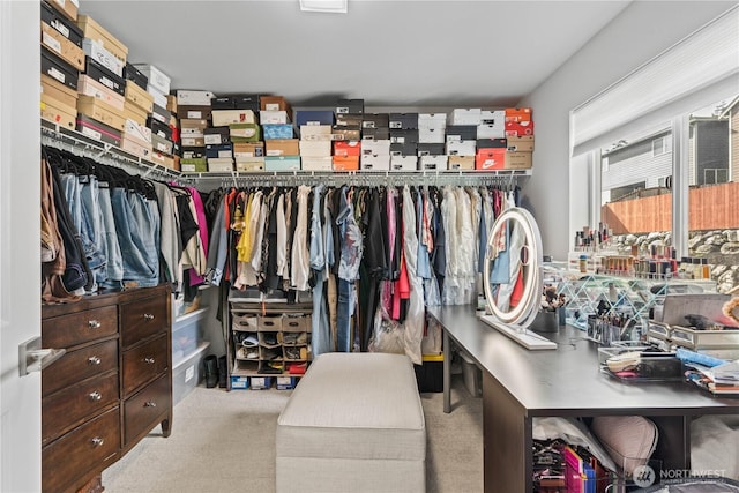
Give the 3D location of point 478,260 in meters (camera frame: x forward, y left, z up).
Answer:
(2.74, -0.86, -0.11)

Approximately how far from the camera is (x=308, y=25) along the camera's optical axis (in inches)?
80.0

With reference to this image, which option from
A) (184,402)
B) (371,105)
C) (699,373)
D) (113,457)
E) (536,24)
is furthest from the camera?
(371,105)

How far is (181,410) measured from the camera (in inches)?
100

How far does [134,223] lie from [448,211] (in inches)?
84.4

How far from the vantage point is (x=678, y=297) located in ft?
3.97

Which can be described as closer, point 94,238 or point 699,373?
point 699,373

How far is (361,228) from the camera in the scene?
276cm

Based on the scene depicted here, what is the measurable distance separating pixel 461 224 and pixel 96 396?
96.4 inches

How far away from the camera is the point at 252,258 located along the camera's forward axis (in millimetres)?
2711

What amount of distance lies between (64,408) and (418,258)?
215 centimetres

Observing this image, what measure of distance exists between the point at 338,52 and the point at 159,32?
1079 millimetres

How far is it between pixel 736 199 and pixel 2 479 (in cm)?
245

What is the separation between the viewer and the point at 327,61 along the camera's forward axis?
2432 millimetres

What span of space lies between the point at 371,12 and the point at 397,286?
71.1 inches

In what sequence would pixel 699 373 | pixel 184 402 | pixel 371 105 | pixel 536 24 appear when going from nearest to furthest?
pixel 699 373, pixel 536 24, pixel 184 402, pixel 371 105

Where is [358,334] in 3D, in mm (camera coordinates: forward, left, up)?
(2846, 90, -717)

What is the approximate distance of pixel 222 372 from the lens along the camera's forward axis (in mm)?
2990

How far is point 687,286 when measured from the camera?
4.35 feet

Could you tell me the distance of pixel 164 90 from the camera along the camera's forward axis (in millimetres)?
2578

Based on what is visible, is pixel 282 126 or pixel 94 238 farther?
pixel 282 126

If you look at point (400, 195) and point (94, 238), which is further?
point (400, 195)

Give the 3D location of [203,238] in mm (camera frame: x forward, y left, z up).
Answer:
(2807, 1336, 65)
